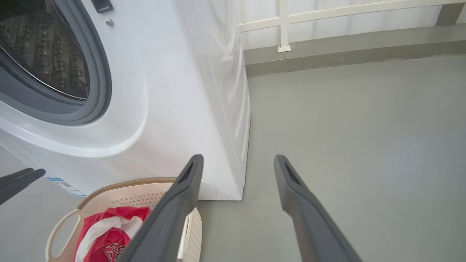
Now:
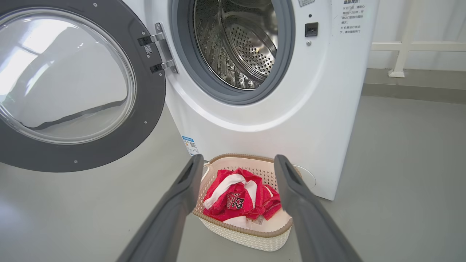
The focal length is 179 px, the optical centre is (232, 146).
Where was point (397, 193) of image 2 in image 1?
[301, 168]
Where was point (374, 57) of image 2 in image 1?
[262, 36]
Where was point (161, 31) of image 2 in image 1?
out of view
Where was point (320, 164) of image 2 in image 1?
[210, 169]
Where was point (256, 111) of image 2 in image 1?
[109, 127]
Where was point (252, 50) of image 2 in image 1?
hidden
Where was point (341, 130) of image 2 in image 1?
[207, 129]
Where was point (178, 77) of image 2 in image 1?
out of view
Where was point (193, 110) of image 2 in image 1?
[33, 143]
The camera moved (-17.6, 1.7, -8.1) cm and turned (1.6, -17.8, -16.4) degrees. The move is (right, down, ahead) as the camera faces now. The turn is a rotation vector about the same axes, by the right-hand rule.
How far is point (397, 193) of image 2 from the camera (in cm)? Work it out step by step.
Match in image 1: (301, 168)
Lens distortion: too large to triangulate
Estimated depth ≈ 54.2 cm
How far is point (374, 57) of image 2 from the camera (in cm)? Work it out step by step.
Match in image 1: (262, 36)
Lens distortion: too large to triangulate
Estimated depth ≈ 102.6 cm
